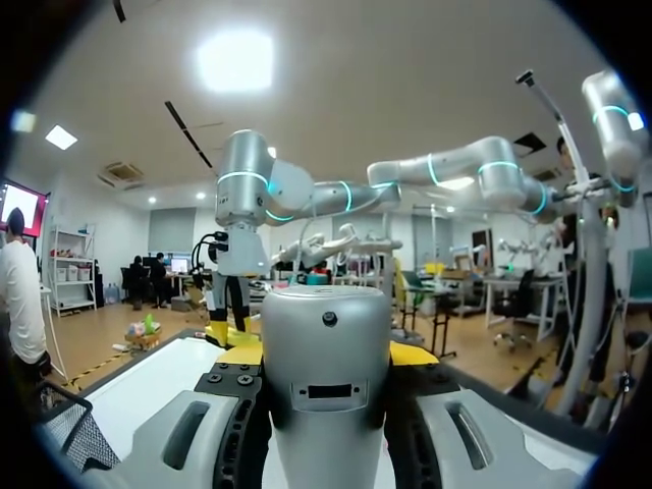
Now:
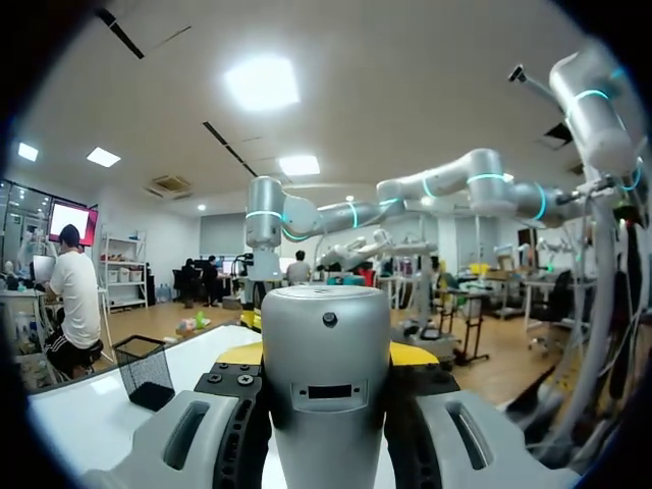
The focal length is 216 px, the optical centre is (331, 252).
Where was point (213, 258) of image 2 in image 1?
[161, 255]
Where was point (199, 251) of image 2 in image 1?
[147, 247]
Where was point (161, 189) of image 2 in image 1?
[113, 178]
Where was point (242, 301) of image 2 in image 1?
[207, 303]
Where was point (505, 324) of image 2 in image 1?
[466, 321]
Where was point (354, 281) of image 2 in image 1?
[318, 280]
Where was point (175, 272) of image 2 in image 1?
[123, 270]
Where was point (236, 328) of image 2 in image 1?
[198, 341]
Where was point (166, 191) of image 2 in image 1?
[118, 180]
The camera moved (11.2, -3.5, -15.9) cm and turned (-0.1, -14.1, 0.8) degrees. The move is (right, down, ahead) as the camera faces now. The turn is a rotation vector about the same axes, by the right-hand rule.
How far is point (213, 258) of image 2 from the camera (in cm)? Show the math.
In image 1: (161, 255)
Lens distortion: too large to triangulate
Depth ≈ 493.4 cm
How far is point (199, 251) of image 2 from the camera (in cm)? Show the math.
In image 1: (147, 247)
Lens distortion: too large to triangulate
Depth ≈ 528.5 cm
